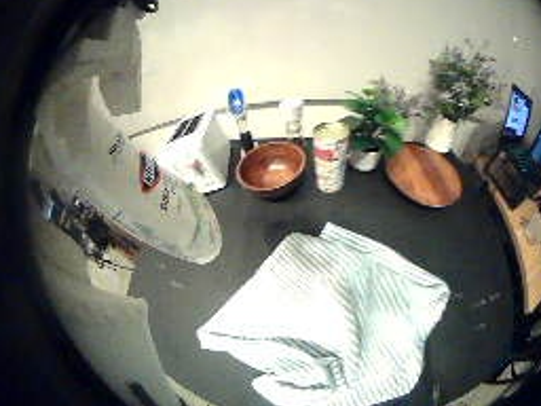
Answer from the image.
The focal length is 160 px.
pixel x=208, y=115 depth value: 49.4 cm
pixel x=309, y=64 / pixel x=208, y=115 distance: 37.8 cm
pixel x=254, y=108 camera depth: 58.8 cm
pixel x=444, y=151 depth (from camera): 31.2 cm
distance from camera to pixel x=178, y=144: 42.0 cm
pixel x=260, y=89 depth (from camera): 51.0 cm
